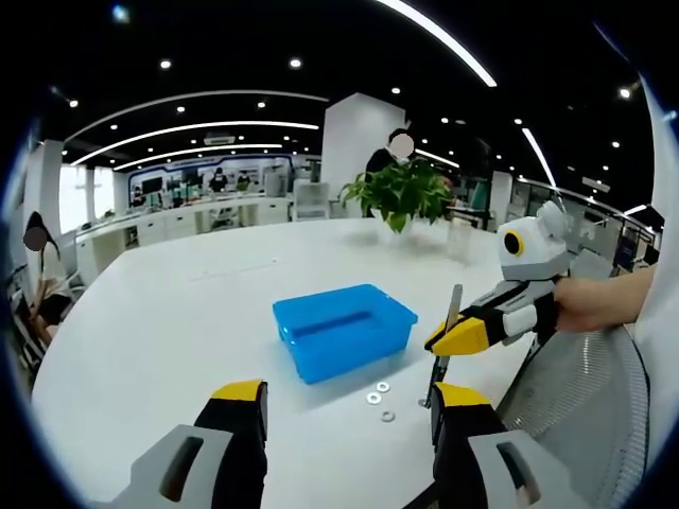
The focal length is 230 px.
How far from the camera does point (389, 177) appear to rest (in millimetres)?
716

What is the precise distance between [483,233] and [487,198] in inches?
21.84

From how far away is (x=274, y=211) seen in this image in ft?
8.559

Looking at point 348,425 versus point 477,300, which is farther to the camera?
point 477,300

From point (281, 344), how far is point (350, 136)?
3.272 meters

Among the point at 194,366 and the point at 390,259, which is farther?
the point at 390,259

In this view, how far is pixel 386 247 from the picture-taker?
2.595ft

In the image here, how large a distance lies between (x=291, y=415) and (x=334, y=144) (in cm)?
370.2

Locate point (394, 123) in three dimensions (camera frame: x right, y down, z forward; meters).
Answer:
(0.670, -2.410, 2.884)

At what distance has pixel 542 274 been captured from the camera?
15.4 centimetres

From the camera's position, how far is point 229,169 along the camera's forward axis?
410.3 centimetres

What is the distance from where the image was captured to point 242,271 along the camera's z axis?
1.689ft

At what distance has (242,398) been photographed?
0.083 metres

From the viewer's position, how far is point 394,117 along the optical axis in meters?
2.843

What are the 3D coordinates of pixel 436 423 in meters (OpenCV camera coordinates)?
(0.039, 0.067, 0.080)

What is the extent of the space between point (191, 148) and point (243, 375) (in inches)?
225.33

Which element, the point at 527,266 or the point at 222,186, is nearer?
the point at 527,266
